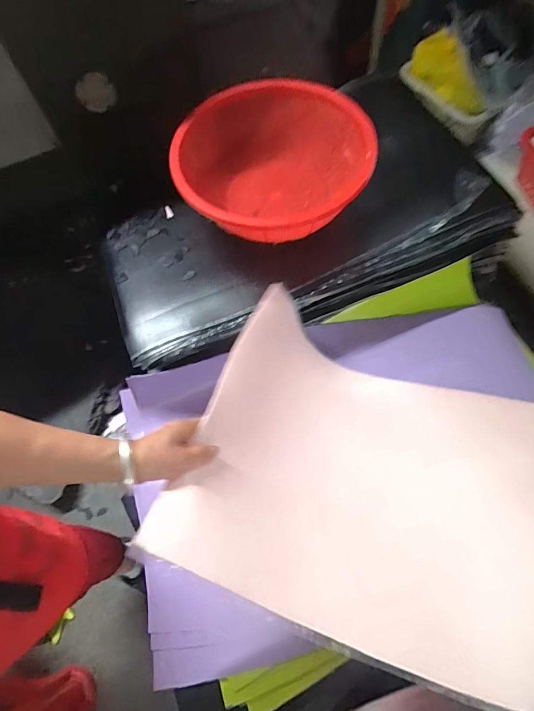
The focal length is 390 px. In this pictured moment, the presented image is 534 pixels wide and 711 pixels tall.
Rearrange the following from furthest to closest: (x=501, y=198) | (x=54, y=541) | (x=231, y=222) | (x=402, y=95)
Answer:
(x=402, y=95) > (x=501, y=198) > (x=231, y=222) > (x=54, y=541)

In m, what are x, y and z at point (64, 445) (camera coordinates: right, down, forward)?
(-0.198, 0.088, 0.390)

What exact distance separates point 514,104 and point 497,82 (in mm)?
147

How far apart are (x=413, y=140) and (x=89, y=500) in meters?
1.424

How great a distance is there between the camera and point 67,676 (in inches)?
34.41

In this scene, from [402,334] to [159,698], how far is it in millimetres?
998

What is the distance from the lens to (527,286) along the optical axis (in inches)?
41.10

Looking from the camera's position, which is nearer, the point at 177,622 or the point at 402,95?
the point at 177,622

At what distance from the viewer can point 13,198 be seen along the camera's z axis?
4.035 ft

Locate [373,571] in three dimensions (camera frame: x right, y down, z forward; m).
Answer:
(0.191, 0.383, 0.687)

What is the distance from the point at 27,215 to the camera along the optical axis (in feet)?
4.213

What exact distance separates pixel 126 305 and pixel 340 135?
1.958ft

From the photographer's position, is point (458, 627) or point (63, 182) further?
point (63, 182)

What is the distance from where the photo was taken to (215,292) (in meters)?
0.800

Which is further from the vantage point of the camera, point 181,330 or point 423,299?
point 423,299

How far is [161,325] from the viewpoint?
77.5 centimetres

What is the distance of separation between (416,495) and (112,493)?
798 mm

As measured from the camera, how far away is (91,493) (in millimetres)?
1070

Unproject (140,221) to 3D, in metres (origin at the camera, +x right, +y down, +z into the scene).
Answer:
(-0.279, -0.298, 0.871)

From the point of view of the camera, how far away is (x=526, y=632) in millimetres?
578

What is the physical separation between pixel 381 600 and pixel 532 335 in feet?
2.753

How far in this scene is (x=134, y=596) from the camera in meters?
0.958

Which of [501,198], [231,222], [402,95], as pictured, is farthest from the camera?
[402,95]
